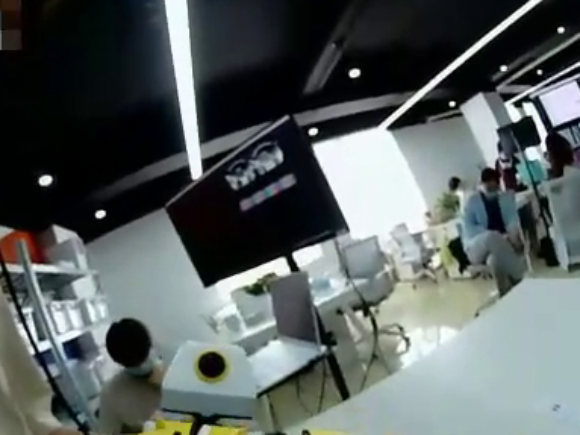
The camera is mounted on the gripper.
<question>how far the spot at x=403, y=238 from the spot at x=455, y=179
Use m. Number only.</question>
<answer>1.66</answer>
<question>Is the spot at x=308, y=114 nearer to the camera than the spot at x=341, y=134, or the other way round?</question>
<answer>spot at x=308, y=114</answer>
<question>From the camera's point of view, is the spot at x=455, y=179 more than 10m away? True or false?</question>
<answer>False.</answer>
